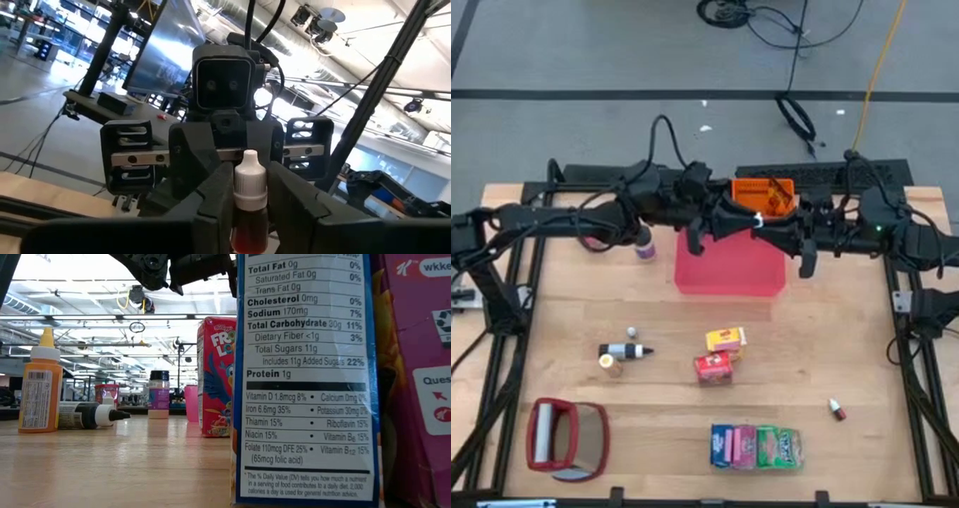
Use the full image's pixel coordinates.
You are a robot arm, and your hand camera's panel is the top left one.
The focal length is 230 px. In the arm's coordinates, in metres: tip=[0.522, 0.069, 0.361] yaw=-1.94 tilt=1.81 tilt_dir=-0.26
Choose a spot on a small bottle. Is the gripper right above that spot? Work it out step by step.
Small bottle: at (251, 179)
Spot straight below the gripper: (248, 169)
Offset right in the image ≈ 0.001 m
Offset up in the image ≈ -0.011 m
Image right, in the arm's axes = (cos(yaw), sin(yaw)) = (cos(-1.94), sin(-1.94)) = (-0.361, -0.933)
Image up, in the arm's axes = (-sin(yaw), cos(yaw)) = (0.933, -0.361)
Move = offset right · image right + offset up · image up = 0.001 · (-0.361, -0.933) + (-0.011) · (0.933, -0.361) = (-0.011, 0.003) m
New position = tip + move = (0.522, 0.069) + (-0.011, 0.003) = (0.511, 0.072) m
Length of the move = √((-0.011)² + 0.003²) = 0.011 m
Lined up (within 0.02 m)? 0.011 < 0.02, so yes
